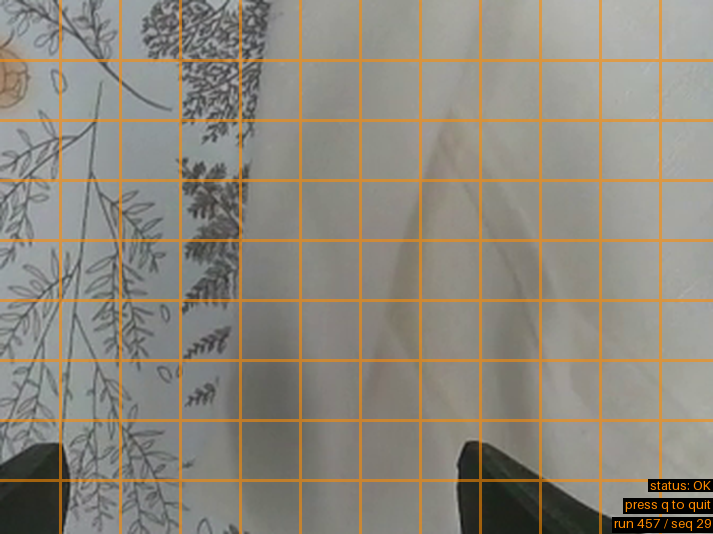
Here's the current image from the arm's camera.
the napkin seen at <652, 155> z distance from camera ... 18.5 cm.
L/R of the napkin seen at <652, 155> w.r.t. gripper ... Right.
